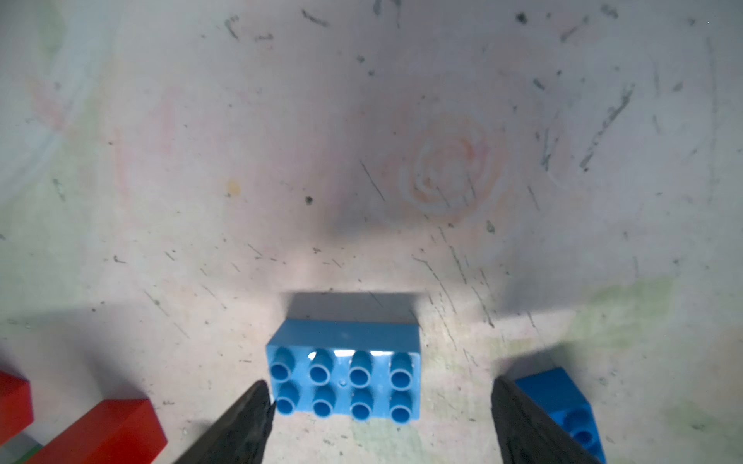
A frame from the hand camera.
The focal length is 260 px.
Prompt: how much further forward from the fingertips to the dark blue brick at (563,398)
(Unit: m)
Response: Still 0.006 metres.

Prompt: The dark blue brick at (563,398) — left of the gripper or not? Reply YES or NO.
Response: NO

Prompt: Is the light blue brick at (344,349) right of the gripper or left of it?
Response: For the light blue brick at (344,349), it's left.

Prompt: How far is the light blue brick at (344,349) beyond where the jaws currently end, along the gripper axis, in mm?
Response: Approximately 12 millimetres.

